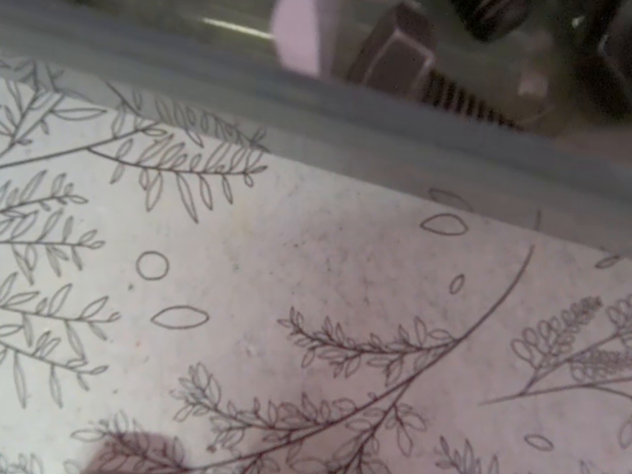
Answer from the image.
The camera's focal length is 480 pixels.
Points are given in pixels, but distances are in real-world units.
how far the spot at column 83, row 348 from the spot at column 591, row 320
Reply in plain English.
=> About 4 in.
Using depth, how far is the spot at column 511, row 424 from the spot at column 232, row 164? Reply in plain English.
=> Roughly 3 in.
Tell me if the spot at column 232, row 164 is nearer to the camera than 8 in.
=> yep
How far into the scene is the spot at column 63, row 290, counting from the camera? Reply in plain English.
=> Roughly 4 in from the viewpoint.
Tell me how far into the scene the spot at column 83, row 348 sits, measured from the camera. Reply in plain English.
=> Depth: 4 in.
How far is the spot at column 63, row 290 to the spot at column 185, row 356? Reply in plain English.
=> roughly 1 in
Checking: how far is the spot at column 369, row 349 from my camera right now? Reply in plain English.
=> Depth: 4 in.
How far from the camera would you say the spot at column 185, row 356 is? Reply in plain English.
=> That's 4 in.
